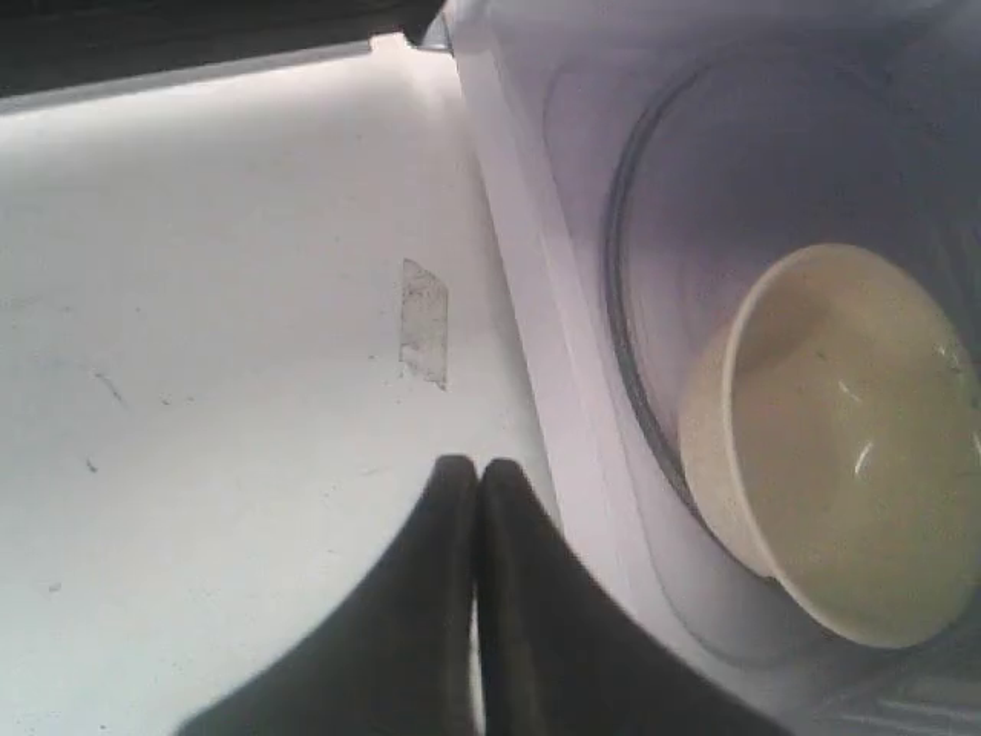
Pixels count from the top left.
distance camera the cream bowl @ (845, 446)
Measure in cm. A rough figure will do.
32 centimeters
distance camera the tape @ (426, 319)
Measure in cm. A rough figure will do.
31 centimeters
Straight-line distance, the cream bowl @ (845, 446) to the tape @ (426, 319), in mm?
182 millimeters
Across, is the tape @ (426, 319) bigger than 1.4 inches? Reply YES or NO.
NO
